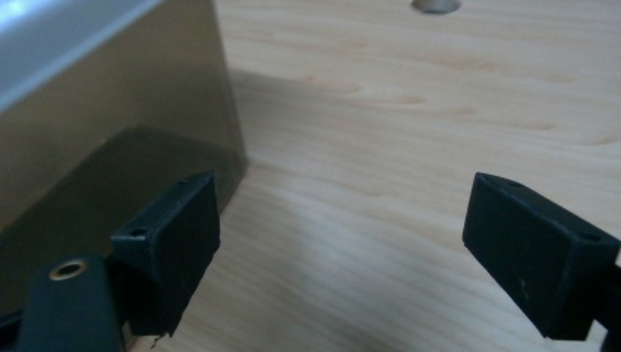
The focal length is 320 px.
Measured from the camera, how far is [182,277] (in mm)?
70

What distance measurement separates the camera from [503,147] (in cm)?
20.1

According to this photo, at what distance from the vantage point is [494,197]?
79 millimetres

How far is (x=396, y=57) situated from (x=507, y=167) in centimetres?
13.8

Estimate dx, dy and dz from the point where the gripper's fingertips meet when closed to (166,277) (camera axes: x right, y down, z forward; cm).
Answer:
(-3.8, 1.4, -4.8)

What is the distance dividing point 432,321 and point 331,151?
0.380 ft

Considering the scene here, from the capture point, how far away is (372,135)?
21.9 centimetres

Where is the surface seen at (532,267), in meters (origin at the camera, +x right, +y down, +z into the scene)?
(0.048, 0.020, 0.068)

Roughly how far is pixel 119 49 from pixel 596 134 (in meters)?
0.264

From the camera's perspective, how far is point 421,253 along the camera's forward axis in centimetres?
16.3

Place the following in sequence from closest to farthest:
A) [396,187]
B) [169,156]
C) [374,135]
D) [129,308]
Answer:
1. [129,308]
2. [169,156]
3. [396,187]
4. [374,135]

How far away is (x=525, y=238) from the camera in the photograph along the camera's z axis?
0.070m

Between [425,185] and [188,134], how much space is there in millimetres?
134

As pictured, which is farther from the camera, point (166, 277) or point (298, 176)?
point (298, 176)

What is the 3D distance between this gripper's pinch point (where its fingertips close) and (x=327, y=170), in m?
0.092

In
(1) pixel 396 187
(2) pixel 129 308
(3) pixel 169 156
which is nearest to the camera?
(2) pixel 129 308

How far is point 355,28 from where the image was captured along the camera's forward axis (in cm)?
32.0

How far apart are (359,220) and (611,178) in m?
0.145

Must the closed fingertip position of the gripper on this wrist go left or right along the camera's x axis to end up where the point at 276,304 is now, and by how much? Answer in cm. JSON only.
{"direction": "left", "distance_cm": 2.5}

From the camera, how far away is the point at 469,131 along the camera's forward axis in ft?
0.698

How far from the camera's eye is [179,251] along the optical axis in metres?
0.069

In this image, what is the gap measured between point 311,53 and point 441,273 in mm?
224

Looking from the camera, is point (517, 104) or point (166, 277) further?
point (517, 104)

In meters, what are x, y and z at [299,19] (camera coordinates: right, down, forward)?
(-0.011, -0.169, 0.345)

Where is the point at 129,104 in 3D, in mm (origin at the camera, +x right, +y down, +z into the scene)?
(-66, -26, 116)

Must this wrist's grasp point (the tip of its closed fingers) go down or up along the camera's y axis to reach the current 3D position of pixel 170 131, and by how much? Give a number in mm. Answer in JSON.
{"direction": "up", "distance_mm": 25}
